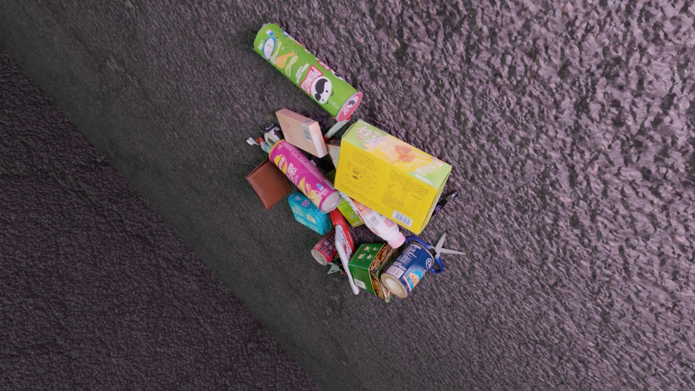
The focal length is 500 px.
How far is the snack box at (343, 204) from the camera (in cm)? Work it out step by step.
Endpoints: (328, 172), (356, 226)
Physical size ~ 15.4 cm
Size in pixels = sqrt((356 - 328)**2 + (226 - 172)**2) = 61 px
Depth = focal length * physical size / size in pixels = 500 * 15.4 / 61 = 126.2 cm
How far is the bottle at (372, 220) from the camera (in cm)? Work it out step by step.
Endpoints: (339, 191), (403, 243)
Physical size ~ 19.3 cm
Size in pixels = sqrt((403 - 339)**2 + (243 - 191)**2) = 82 px
Depth = focal length * physical size / size in pixels = 500 * 19.3 / 82 = 117.7 cm
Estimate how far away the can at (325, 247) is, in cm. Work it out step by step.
Endpoints: (334, 231), (312, 255)
Physical size ~ 9.5 cm
Size in pixels = sqrt((334 - 312)**2 + (255 - 231)**2) = 33 px
Depth = focal length * physical size / size in pixels = 500 * 9.5 / 33 = 143.9 cm
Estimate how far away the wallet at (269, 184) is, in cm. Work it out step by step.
Endpoints: (255, 167), (280, 199)
Physical size ~ 11.6 cm
Size in pixels = sqrt((280 - 255)**2 + (199 - 167)**2) = 41 px
Depth = focal length * physical size / size in pixels = 500 * 11.6 / 41 = 141.5 cm
